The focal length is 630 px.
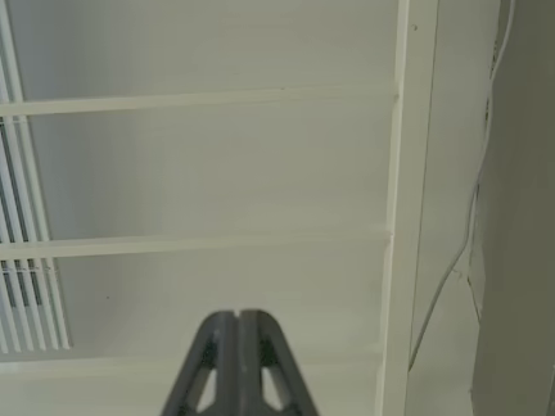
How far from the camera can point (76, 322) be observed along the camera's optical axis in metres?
1.108

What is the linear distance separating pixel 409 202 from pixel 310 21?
352mm

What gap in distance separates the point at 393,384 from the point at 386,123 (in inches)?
16.93

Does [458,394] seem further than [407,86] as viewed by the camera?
Yes

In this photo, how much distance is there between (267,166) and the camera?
43.39 inches

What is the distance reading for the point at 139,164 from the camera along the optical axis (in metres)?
1.074

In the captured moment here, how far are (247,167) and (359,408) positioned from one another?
458 millimetres

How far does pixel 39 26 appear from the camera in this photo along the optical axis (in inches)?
38.74

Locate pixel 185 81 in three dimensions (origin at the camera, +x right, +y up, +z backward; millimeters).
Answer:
(-149, 204, -1043)

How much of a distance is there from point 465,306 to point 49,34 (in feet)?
2.769

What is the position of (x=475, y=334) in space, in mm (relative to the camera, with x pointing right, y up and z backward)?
(356, -229, -1146)

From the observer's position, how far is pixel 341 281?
1.153 metres

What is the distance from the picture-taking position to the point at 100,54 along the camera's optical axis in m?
1.012

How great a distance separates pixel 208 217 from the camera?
3.666 feet

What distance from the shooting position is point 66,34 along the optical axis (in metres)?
0.994

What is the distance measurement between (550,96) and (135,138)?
61.9cm

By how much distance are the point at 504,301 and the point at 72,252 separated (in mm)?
641

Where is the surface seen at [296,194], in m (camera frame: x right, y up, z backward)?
(0.033, 0.022, -1.120)

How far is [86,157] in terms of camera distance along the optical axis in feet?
3.463

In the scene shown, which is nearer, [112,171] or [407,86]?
[407,86]
